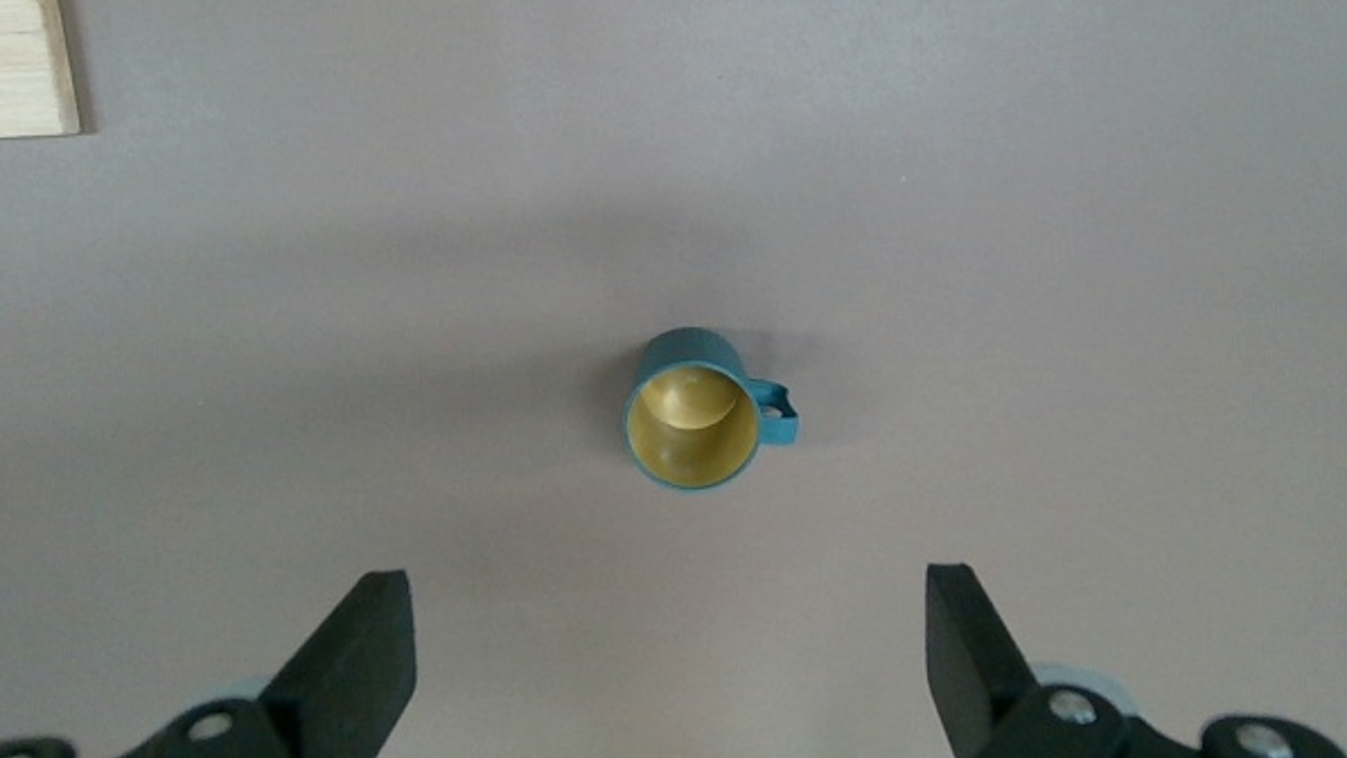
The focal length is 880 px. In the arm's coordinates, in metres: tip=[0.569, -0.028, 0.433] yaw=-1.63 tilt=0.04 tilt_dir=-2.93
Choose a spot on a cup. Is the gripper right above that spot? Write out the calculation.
Cup: pixel (700, 418)
Spot straight below the gripper: (698, 253)
Gap right in the picture ≈ 0.000 m
Gap up in the picture ≈ -0.114 m
Picture right, in the arm's axes = (cos(yaw), sin(yaw)) = (cos(-1.63), sin(-1.63)) = (-0.059, -0.998)
Picture up, in the arm's axes = (-sin(yaw), cos(yaw)) = (0.998, -0.059)
Move = gap right × picture right + gap up × picture up = 0.000 × (-0.059, -0.998) + (-0.114) × (0.998, -0.059) = (-0.114, 0.007) m
Target = tip + move = (0.569, -0.028) + (-0.114, 0.007) = (0.455, -0.021) m
Length of the move = √((-0.114)² + 0.007²) = 0.114 m
Lined up (within 0.02 m)? 0.114 ≥ 0.02, so no
